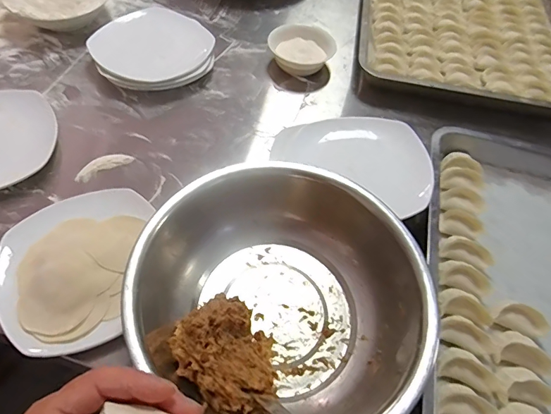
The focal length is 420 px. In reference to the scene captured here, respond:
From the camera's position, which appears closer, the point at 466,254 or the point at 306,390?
the point at 306,390

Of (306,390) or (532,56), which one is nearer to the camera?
(306,390)

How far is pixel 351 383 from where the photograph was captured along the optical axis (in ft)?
1.35

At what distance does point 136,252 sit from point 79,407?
171 millimetres

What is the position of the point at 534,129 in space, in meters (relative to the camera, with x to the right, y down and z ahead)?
(0.402, -0.122, 0.656)

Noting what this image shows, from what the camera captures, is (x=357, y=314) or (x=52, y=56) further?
(x=52, y=56)

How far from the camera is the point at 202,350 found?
377 millimetres

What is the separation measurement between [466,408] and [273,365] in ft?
0.60

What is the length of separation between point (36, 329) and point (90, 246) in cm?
9.6

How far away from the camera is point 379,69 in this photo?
2.200 feet

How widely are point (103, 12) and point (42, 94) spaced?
20.6cm

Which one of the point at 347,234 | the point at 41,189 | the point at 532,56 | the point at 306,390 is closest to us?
the point at 306,390

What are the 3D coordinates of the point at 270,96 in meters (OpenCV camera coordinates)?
(-0.009, -0.175, 0.646)

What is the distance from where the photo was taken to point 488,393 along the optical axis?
423 mm

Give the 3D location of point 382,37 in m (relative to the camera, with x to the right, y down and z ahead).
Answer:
(0.188, -0.300, 0.724)

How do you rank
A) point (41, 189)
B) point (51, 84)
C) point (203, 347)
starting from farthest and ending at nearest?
point (51, 84) → point (41, 189) → point (203, 347)

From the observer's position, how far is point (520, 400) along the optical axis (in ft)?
1.37

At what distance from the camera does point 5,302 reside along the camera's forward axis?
16.30 inches

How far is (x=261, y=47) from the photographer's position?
0.71 metres

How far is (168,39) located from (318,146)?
1.017 feet

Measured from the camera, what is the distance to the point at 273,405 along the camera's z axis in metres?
0.38

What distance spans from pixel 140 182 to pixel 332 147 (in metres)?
0.26

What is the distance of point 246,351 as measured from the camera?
40.3cm
